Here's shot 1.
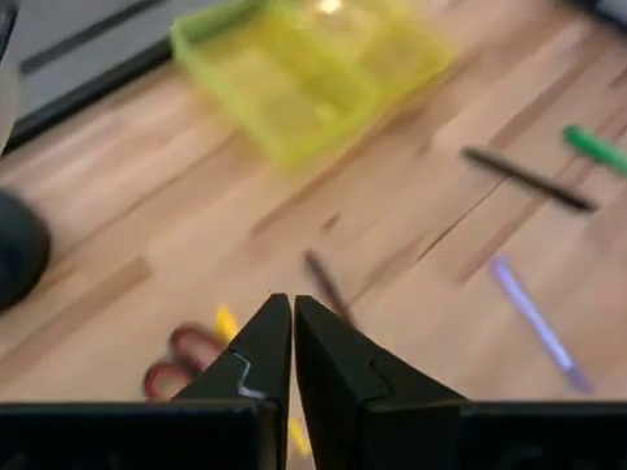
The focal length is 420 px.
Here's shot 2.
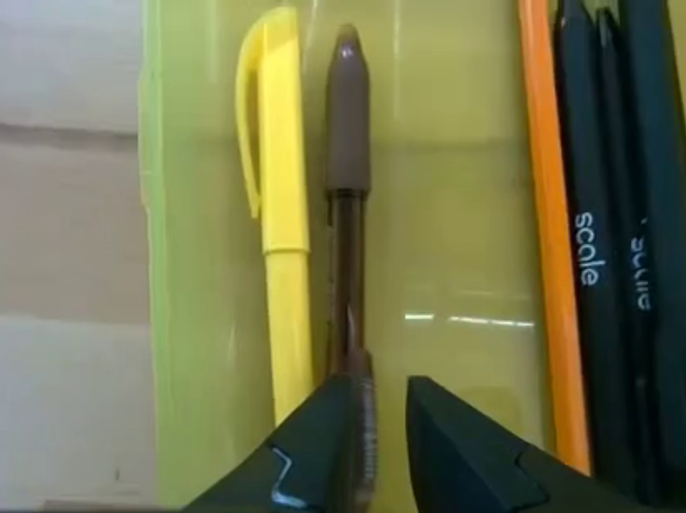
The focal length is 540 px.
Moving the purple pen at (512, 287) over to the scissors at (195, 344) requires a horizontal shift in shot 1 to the left.
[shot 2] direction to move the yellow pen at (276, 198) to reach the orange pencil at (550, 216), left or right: right
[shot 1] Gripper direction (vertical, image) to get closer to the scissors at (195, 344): down.
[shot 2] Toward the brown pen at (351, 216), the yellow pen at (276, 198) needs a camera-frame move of 18 millimeters right, 4 millimeters down and 2 millimeters forward.
